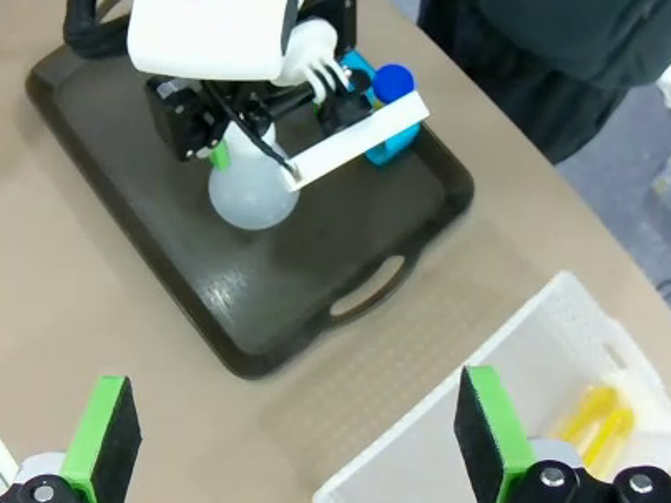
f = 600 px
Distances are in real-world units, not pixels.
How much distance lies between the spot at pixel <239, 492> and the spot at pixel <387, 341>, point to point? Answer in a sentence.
The distance is about 19.1 centimeters.
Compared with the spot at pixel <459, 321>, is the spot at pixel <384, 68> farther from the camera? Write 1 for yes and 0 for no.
0
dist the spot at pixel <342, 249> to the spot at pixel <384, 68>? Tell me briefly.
Best guess: 17.2 centimeters.
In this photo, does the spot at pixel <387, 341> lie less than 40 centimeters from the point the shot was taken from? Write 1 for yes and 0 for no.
0
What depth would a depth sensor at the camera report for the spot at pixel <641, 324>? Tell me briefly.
Around 57.3 centimeters.
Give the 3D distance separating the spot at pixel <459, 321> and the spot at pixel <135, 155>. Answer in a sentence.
I get 34.9 centimeters.
